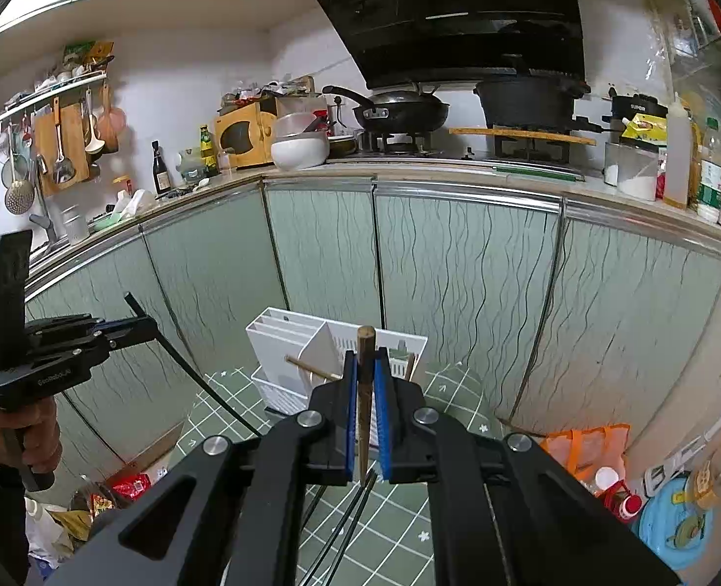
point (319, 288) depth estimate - 102 centimeters.
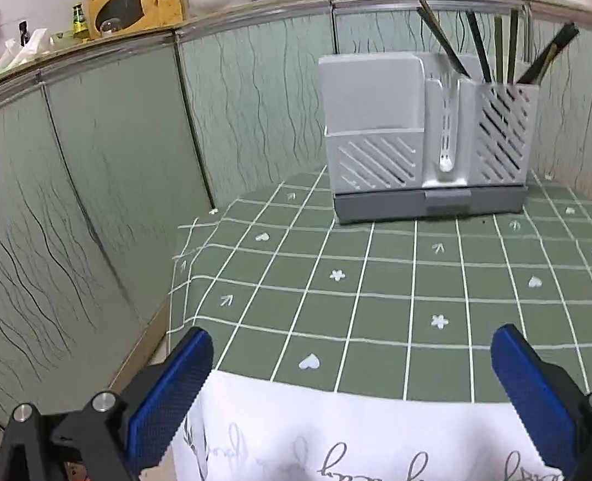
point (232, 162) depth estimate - 97 centimeters.
